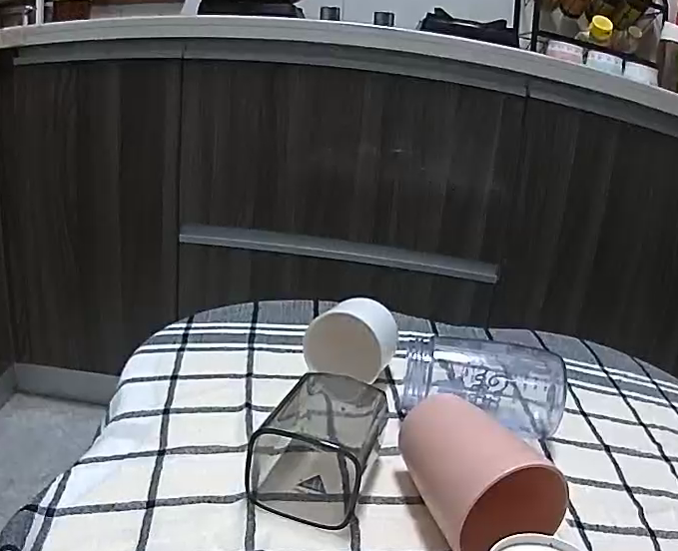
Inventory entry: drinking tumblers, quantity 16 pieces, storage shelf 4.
What's the depth of the surface at (x=21, y=59) in this frame?
1035 millimeters

At what distance from the camera does the white cup near (x=348, y=336) appear?
490 millimeters

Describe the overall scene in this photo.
Several empty cups and containers lie on their sides on a table covered with a black and white checked cloth. Behind the table is a run of dark wood-grain cabinets with a pale countertop. Various items, including a dark rack, sit on the counter.

Is it the surface at (x=553, y=185) or the pink cup near (x=478, y=474) that's farther from the camera?
the surface at (x=553, y=185)

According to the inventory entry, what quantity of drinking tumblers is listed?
The entry lists 16 pieces.

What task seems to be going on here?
The robot or gripper seems to be about to pick up or sort the cups and containers lying on the table.

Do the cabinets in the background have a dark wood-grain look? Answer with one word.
Yes

